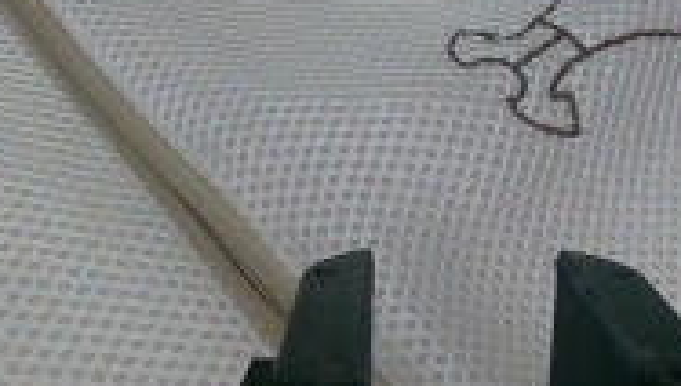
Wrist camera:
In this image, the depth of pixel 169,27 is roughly 22.3 centimeters.
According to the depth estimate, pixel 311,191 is 18.7 centimeters from the camera.
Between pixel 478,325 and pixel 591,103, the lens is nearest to pixel 478,325.
